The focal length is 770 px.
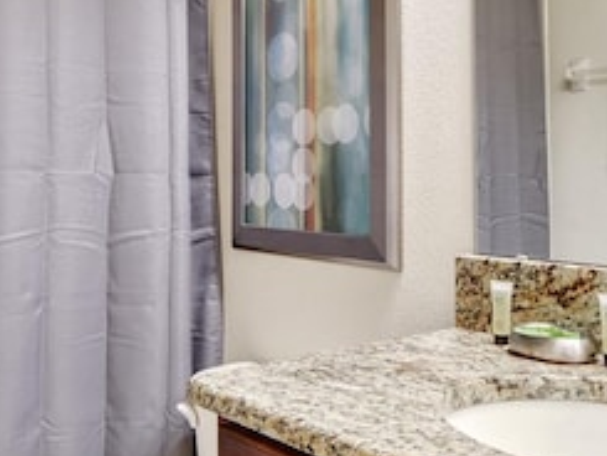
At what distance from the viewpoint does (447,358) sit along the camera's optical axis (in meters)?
1.11

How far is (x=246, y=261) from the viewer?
5.98 ft

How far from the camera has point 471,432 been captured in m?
0.94

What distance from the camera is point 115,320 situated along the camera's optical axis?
5.87 ft

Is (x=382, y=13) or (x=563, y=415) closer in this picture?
(x=563, y=415)

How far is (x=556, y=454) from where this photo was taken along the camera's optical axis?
0.96 metres

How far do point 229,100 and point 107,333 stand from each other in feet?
1.99

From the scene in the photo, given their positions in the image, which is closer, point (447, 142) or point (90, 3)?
point (447, 142)

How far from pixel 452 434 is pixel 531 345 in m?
0.36

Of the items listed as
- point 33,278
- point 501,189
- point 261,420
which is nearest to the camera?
point 261,420

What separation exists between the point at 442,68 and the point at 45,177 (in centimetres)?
87

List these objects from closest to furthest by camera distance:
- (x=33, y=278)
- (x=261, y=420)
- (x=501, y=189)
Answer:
(x=261, y=420), (x=501, y=189), (x=33, y=278)

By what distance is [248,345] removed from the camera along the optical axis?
185 cm

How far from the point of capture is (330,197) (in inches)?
61.0

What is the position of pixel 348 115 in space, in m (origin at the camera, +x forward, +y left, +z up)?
(1.49, -0.09, 0.22)

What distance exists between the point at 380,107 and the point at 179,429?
95 cm

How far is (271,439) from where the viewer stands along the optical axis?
0.89 m

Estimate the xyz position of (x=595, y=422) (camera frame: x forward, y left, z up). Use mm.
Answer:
(970, -353, -231)

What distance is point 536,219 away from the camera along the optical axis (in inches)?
49.4

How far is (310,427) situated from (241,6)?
119cm

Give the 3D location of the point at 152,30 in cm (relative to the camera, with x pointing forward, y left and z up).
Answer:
(177, 35, 46)

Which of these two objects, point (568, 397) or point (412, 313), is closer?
point (568, 397)

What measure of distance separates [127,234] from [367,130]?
0.65 metres
